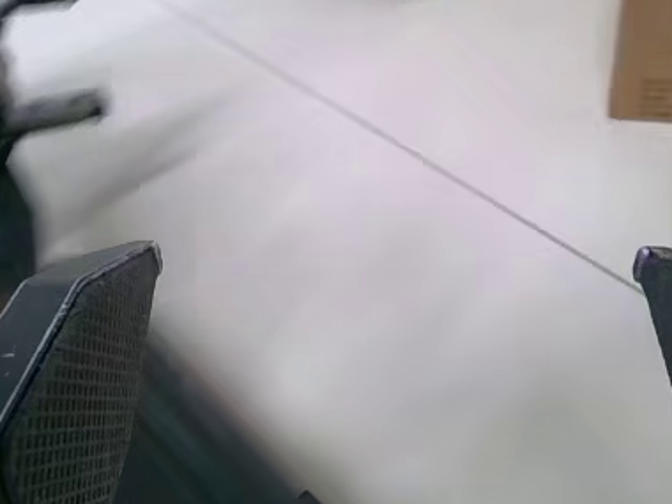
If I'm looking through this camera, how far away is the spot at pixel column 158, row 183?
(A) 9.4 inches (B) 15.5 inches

B

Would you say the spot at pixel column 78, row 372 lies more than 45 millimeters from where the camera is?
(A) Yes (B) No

A

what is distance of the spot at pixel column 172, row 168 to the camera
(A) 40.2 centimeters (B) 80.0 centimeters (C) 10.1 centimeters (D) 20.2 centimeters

A

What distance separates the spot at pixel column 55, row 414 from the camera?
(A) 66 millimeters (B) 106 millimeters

A

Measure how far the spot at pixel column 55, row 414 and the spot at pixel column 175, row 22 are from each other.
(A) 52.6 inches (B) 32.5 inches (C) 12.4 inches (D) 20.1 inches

D

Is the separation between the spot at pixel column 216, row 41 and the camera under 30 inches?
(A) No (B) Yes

B

